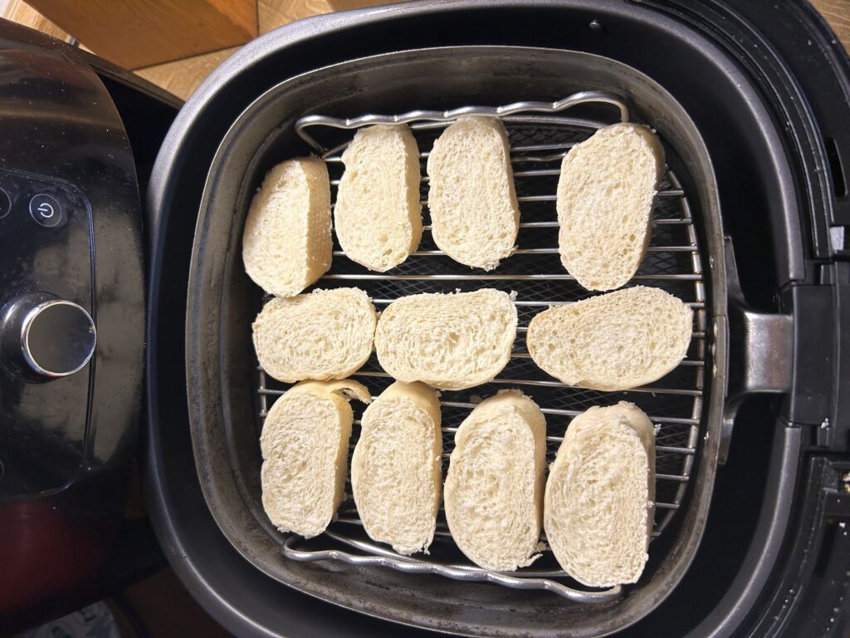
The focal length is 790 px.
### For a two-finger grasp, how wide is the metal wire rack near <533, 295>?
Approximately 19.8 cm

### Sanity check: how long is the bread slice near <603, 495> really?
Approximately 7.3 cm

### teleop here, will the bread slice near <603, 495> fit between the pads at 2 cm open?
No

### how long is the thing, the wire rack handle near <446, 571>
Approximately 14.4 cm

